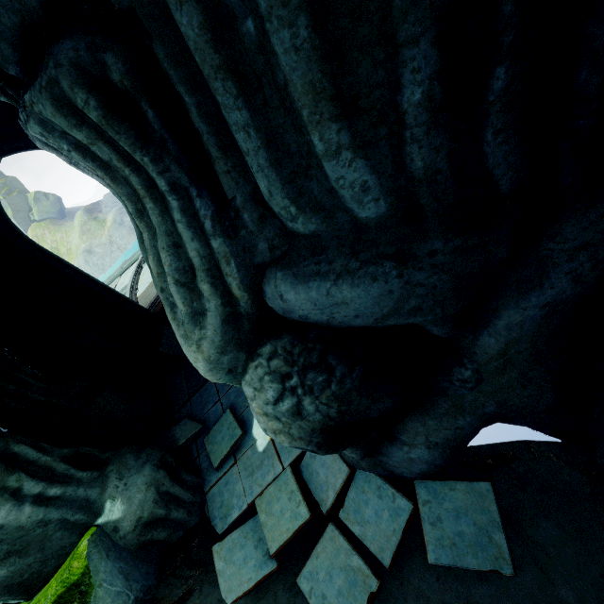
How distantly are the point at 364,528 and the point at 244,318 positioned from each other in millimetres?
3099

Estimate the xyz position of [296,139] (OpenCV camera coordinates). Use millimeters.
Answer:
(-29, -894, 1659)

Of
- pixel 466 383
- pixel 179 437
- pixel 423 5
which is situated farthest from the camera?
pixel 179 437

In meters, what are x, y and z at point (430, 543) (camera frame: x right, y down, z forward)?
(1.37, 2.57, 3.22)

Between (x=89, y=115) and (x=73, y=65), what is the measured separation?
234mm

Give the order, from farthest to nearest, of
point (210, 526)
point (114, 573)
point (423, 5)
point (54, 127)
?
point (210, 526) > point (114, 573) > point (54, 127) > point (423, 5)

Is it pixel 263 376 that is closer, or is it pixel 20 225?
pixel 263 376

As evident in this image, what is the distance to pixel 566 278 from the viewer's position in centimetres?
197

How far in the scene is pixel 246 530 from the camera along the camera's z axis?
445cm

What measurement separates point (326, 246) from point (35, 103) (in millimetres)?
1987

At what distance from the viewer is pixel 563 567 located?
2.71 metres

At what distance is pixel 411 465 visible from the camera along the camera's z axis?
10.6 ft

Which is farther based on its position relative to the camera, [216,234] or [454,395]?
[454,395]

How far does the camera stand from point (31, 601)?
3979 mm

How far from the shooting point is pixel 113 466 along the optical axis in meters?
4.73

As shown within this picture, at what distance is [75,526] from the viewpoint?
4332 mm

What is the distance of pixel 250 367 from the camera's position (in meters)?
2.56

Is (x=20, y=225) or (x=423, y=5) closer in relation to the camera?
(x=423, y=5)

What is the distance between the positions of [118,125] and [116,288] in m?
15.5

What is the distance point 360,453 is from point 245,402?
3363 millimetres

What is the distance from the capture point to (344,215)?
73.7 inches

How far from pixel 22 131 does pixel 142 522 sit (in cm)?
776

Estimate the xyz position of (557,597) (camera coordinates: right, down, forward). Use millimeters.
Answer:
(2240, 2597, 2650)
